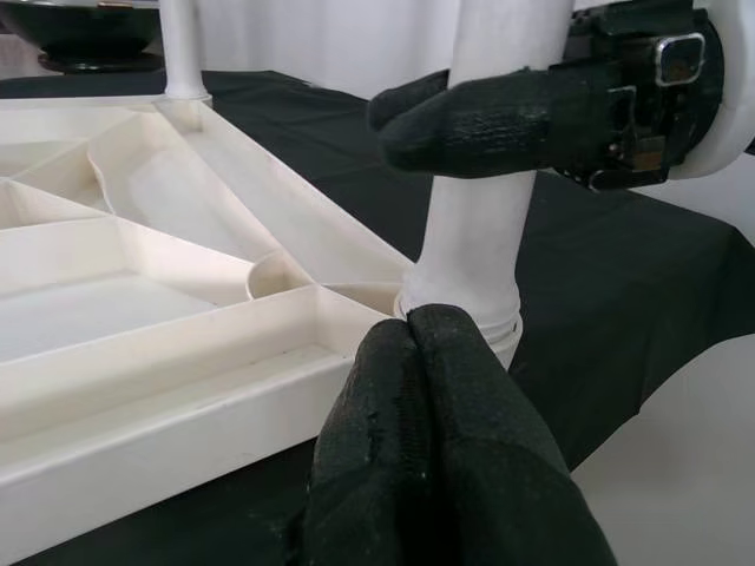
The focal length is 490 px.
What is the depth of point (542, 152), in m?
0.135
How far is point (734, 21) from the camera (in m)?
0.138
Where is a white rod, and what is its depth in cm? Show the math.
Position in the image: (179, 20)
Edges: (165, 51), (200, 48)
Apparent span = sqrt((200 - 165)^2 + (51 - 48)^2) = 35 px
Physical span: about 3.3 cm
Distance from the camera = focal length * physical span / apparent span = 490 * 3.3 / 35 = 46.2 cm
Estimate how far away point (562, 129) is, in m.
0.134
